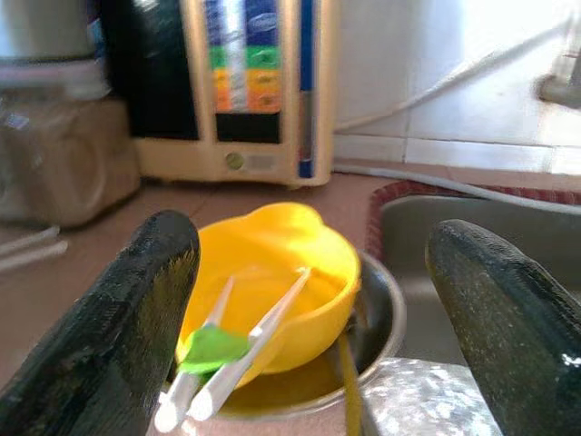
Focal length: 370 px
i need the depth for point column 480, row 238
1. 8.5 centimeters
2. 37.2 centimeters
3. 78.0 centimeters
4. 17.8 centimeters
1
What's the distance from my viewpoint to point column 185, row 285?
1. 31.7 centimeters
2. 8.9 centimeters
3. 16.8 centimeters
2
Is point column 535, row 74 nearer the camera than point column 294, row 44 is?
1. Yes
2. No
2
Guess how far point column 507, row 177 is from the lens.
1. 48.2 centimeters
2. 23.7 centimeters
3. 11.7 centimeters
1
